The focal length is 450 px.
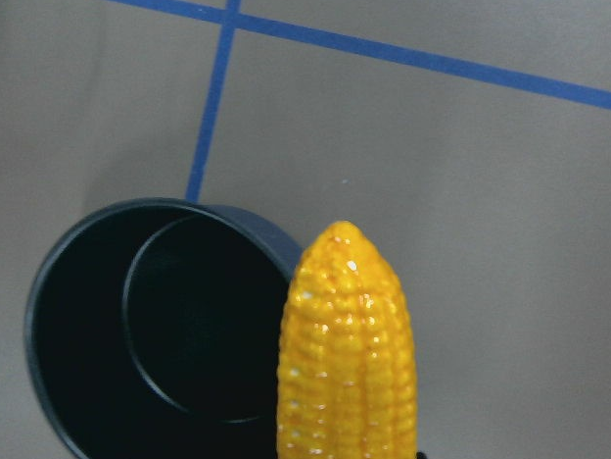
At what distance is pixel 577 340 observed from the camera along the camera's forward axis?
0.947 feet

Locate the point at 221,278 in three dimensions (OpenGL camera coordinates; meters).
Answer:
(-0.059, -0.034, -0.317)

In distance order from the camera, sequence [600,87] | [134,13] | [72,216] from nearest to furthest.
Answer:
[600,87] → [134,13] → [72,216]

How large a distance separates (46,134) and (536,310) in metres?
0.371

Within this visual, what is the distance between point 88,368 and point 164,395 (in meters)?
0.057

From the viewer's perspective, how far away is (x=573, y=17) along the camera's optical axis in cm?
27.4

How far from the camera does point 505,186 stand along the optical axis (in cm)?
28.9

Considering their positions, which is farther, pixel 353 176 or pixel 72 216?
pixel 72 216

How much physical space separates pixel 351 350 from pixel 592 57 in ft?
0.858

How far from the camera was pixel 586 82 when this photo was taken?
27.6 centimetres

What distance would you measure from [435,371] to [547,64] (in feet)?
0.686

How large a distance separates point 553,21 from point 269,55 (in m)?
0.180

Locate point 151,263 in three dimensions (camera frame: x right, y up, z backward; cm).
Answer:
(-11.1, -2.4, -32.6)

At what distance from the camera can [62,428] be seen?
260mm

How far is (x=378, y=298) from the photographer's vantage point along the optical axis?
5.09 inches

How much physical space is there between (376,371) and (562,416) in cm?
24.1

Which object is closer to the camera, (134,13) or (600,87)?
(600,87)

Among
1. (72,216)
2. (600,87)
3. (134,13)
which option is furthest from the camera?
(72,216)

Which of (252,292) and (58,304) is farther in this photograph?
(252,292)

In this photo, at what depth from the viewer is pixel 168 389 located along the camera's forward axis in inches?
12.86

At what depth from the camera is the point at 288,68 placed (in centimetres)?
30.6

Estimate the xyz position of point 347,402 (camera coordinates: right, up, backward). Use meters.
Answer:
(0.011, -0.047, -0.122)

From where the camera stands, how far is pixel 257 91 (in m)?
0.312
